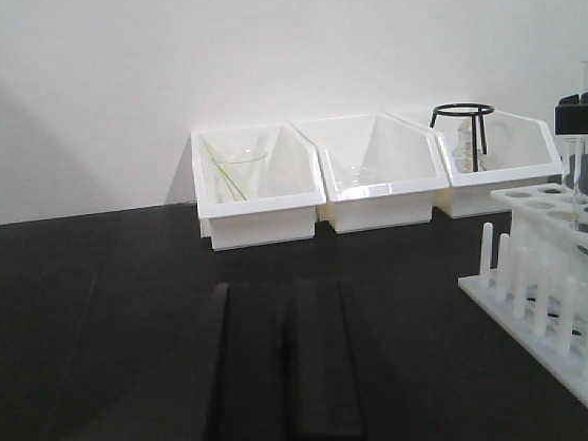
less depth (the spot at (349, 241) vs the spot at (238, 372))	The spot at (238, 372)
depth at the spot at (298, 44)	780 mm
distance from camera to the spot at (506, 244)	498 mm
the spot at (504, 29) depth	840 mm
the spot at (435, 21) farther than the spot at (468, 312) by	324 mm
direct distance the spot at (435, 21)–the spot at (504, 29)	121 mm
